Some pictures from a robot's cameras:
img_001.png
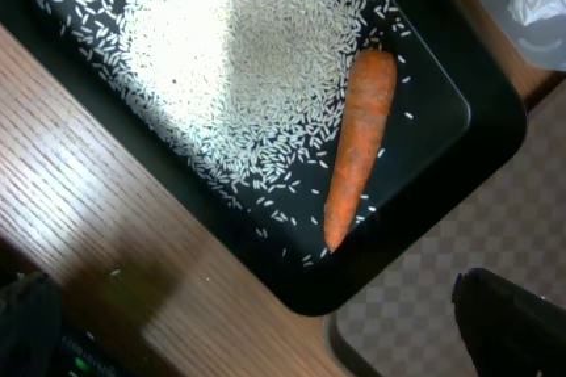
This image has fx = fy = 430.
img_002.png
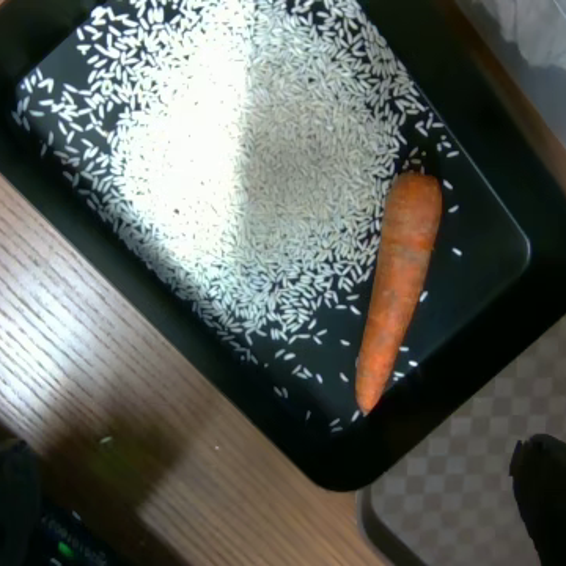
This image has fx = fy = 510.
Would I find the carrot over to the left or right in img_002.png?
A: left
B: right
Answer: B
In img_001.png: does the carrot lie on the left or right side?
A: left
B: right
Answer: B
